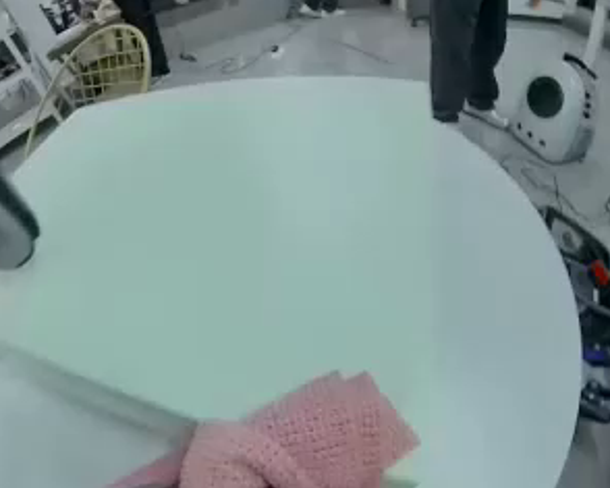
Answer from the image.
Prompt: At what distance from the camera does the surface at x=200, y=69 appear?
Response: Its depth is about 2.50 m.

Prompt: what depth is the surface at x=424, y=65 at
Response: Depth: 2.10 m.

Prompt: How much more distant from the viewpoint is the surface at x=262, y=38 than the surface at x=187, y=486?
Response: By about 2.72 m.

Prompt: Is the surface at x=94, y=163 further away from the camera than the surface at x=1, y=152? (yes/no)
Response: No

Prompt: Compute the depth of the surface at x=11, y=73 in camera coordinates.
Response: About 2.08 m.

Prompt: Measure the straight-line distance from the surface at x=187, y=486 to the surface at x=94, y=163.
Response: ~0.22 m

